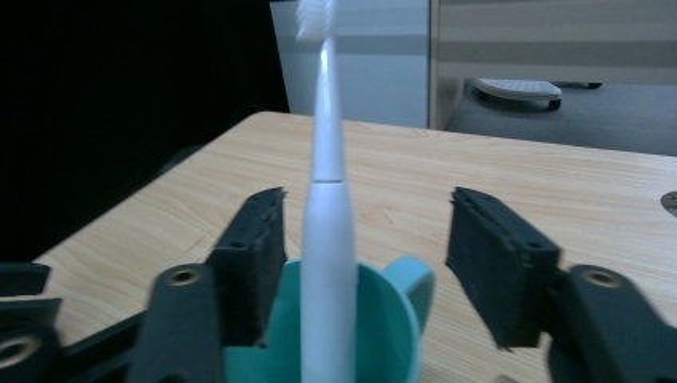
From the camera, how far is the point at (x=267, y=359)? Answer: 17.2 cm
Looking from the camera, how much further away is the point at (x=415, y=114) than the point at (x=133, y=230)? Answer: 111.3 cm
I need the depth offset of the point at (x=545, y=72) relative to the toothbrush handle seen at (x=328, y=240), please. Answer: 108.0 cm
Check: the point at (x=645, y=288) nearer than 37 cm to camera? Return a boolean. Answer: true
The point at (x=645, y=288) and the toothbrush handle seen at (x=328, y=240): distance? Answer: 24.4 cm
